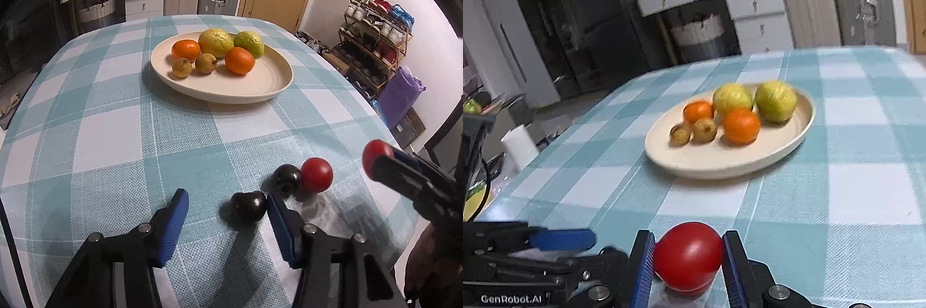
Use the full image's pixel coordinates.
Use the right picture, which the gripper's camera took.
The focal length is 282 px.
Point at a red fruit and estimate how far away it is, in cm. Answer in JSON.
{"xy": [689, 259], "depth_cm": 10.6}
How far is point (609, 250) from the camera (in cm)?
20.2
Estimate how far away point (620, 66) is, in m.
2.140
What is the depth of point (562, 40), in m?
2.359
